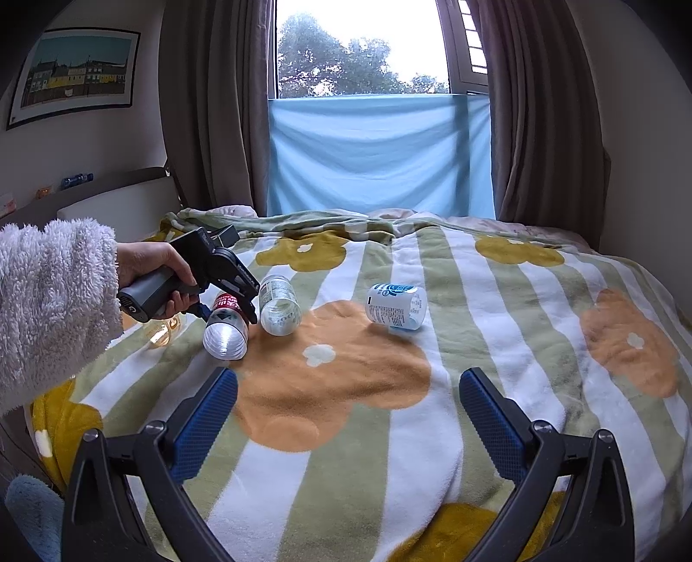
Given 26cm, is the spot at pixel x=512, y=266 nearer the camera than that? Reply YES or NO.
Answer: NO
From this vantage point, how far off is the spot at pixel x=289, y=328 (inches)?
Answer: roughly 15.2in
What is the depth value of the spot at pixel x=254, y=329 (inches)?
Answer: roughly 16.1in
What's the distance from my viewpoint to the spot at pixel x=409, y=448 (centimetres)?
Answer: roughly 21.1cm
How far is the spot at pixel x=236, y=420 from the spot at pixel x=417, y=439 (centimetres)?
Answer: roughly 19.0cm
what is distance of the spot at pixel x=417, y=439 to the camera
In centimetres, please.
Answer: roughly 21.7cm
